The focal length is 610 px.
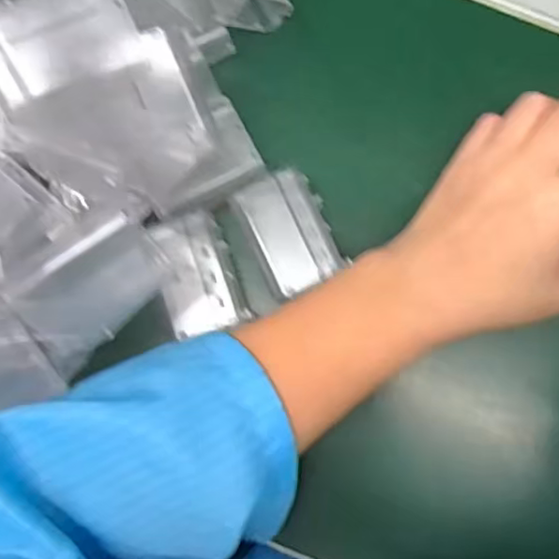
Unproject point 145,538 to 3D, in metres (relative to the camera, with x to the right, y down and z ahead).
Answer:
(-0.048, 0.096, 0.237)

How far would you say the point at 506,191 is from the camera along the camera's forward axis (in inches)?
10.11

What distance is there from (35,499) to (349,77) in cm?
24.6

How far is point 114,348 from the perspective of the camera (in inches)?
10.96

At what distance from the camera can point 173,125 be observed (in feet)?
0.896

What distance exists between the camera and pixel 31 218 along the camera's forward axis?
252mm

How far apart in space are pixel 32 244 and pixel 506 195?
0.196m

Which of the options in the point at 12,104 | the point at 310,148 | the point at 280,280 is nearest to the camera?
the point at 12,104

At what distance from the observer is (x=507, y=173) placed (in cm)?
26.1

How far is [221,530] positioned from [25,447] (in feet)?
0.257

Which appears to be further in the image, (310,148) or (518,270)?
(310,148)

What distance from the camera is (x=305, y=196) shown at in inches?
11.49

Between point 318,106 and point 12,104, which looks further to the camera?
point 318,106

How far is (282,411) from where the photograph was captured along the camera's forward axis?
0.819ft

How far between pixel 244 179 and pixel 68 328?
103mm

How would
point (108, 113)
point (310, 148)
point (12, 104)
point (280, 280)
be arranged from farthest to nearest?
point (310, 148), point (280, 280), point (108, 113), point (12, 104)

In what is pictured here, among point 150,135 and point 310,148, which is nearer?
point 150,135

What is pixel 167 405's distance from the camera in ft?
0.779

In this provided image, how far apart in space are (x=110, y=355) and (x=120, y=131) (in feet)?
0.317

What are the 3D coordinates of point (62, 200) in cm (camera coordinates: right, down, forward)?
(-8.7, -3.3, 26.0)

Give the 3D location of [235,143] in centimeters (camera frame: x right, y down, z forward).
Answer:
(-1.9, -6.5, 28.9)

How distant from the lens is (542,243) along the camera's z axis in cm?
24.7

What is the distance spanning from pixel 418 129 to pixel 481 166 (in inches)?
2.65
